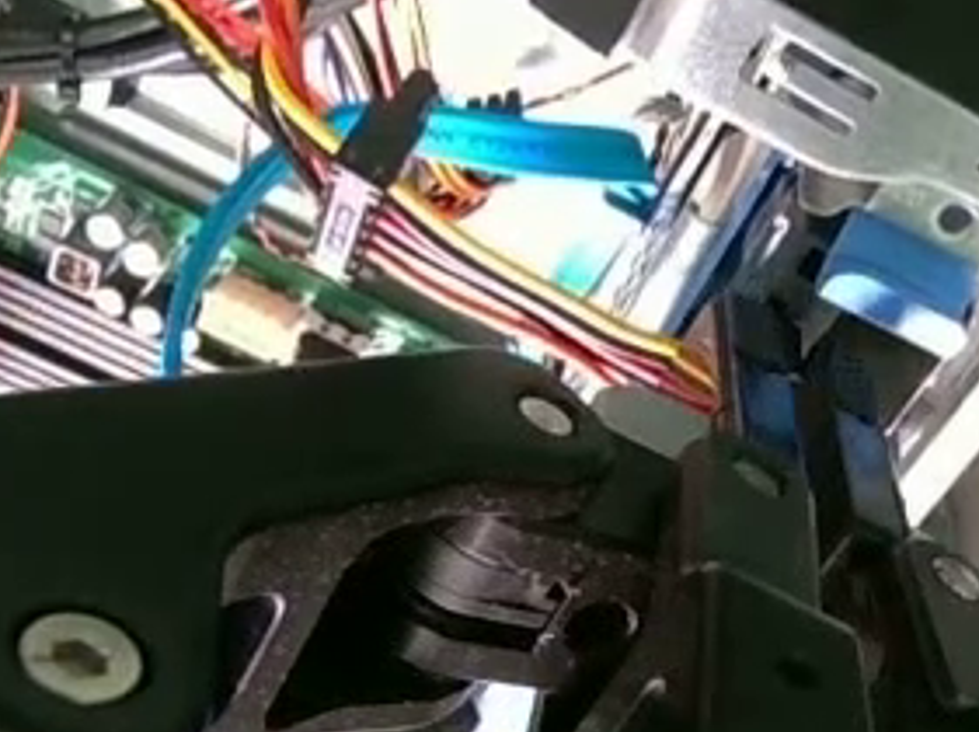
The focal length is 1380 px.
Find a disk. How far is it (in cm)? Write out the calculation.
Position in the image: (890, 291)
Edge pixels: (830, 246), (970, 316)
Size in the image = sqrt((970 - 830)^2 + (316 - 246)^2) = 157 px
Physical size: about 1.7 cm
Depth = focal length * physical size / size in the image = 1380 * 1.7 / 157 = 14.9 cm
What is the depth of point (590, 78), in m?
0.29
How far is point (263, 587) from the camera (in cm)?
9.0
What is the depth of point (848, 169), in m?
0.13
